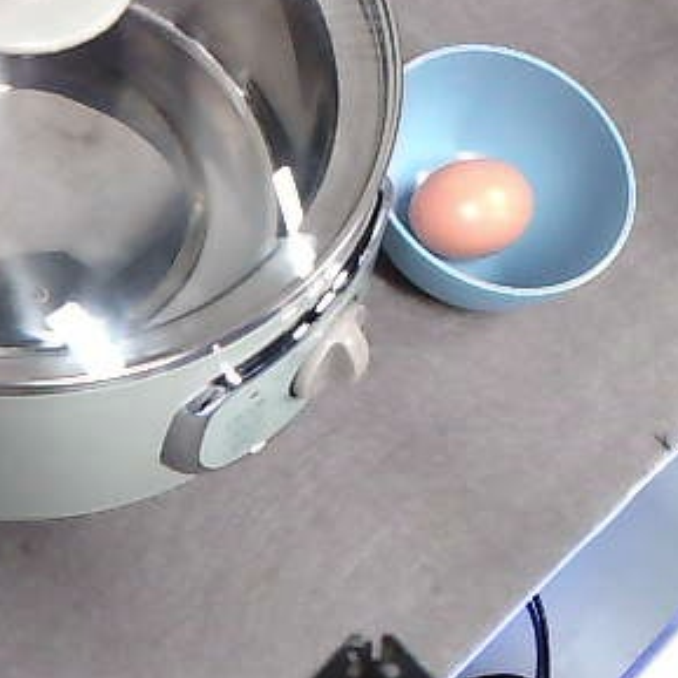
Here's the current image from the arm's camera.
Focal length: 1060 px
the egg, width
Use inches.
2.2 in.
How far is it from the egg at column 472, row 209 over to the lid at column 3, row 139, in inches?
7.5 in.
